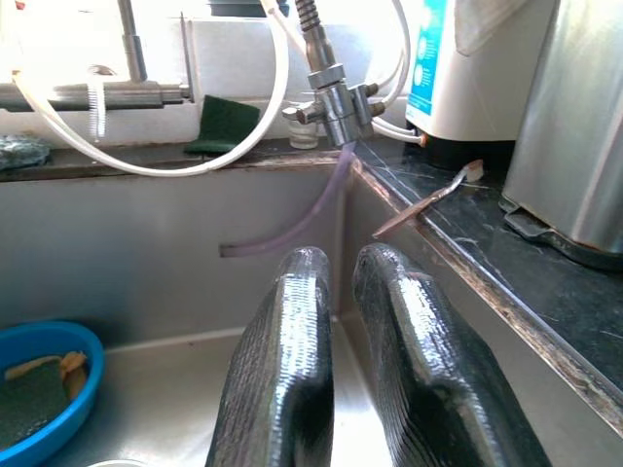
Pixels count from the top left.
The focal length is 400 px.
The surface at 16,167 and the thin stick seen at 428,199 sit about 0.362 m from each other.
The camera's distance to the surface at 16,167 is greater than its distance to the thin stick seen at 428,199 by 0.059 m.
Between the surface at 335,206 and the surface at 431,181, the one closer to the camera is the surface at 431,181.
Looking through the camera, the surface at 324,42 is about 0.248 m away.
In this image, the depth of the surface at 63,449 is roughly 0.347 m.
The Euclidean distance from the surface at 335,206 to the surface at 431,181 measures 0.120 m.
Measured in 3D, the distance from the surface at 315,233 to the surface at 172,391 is 0.229 m.
